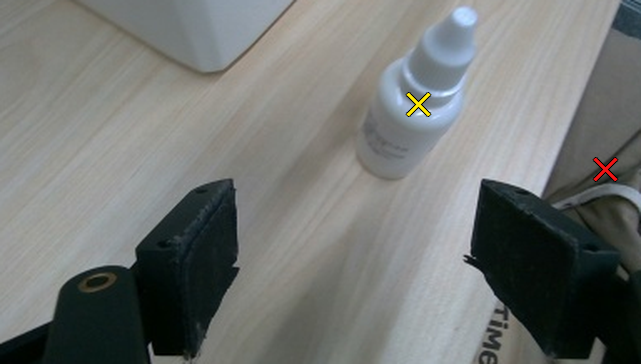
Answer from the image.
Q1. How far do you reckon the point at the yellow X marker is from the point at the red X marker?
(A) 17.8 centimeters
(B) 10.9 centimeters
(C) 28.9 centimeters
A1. C

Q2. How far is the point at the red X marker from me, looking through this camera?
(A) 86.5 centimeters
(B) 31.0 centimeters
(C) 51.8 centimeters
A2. B

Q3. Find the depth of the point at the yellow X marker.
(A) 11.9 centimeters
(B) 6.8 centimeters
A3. A

